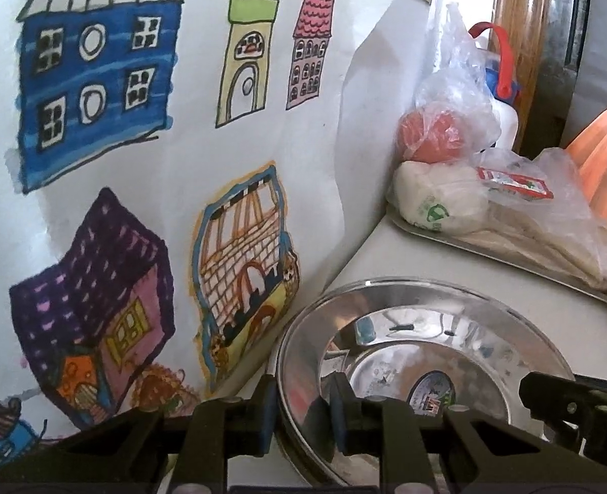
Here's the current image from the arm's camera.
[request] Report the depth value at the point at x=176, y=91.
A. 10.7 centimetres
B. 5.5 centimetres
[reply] A
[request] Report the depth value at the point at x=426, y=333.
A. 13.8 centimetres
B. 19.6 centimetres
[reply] B
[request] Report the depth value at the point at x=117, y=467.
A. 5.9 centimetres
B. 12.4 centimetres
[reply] A
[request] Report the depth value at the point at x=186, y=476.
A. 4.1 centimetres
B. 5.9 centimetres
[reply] B
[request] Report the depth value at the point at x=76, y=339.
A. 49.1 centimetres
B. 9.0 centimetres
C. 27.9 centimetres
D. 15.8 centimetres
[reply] B
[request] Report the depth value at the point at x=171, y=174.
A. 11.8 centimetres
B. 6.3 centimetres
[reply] A
